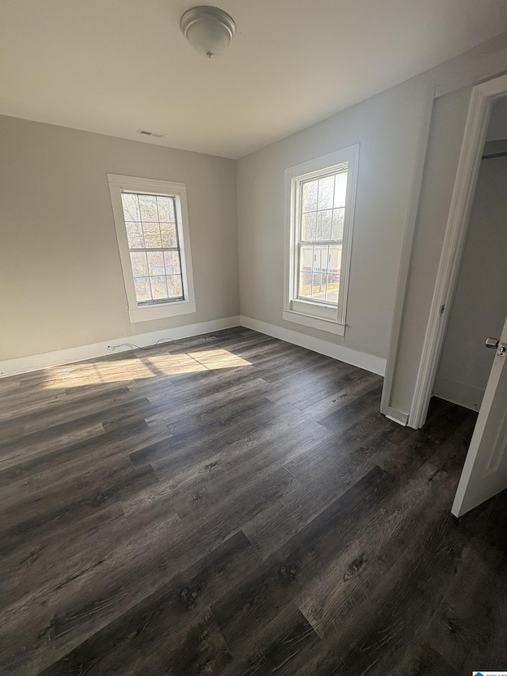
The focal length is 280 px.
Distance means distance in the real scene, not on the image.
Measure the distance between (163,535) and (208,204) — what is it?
13.9 ft

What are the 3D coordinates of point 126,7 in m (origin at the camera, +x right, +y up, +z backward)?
(-0.72, 1.86, -1.58)

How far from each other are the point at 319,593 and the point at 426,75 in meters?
3.53

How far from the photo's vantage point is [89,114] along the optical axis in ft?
9.15

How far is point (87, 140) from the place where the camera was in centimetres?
323

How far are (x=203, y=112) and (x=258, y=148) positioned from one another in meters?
1.33

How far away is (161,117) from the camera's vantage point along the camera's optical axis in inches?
114

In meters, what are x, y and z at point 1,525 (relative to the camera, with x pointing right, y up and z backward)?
(-1.36, -1.01, -1.48)

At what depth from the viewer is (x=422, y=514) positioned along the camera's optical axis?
1477mm

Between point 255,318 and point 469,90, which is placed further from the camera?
point 255,318

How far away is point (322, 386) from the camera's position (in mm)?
2843

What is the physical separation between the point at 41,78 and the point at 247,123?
6.17 feet

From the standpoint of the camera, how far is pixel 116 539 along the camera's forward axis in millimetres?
1393

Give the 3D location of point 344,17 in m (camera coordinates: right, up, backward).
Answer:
(0.55, 1.91, -1.66)

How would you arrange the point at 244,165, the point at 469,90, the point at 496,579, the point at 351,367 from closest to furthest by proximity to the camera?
the point at 496,579 < the point at 469,90 < the point at 351,367 < the point at 244,165

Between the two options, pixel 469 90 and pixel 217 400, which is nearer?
pixel 469 90

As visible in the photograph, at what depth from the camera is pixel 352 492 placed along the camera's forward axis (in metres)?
1.62

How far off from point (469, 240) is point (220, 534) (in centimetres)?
280

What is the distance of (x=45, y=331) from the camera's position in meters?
3.39

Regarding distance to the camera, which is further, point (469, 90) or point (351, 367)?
point (351, 367)

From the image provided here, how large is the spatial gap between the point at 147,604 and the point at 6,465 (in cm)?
151

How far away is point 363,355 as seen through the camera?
3186 millimetres

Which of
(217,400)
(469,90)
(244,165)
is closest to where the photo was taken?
(469,90)
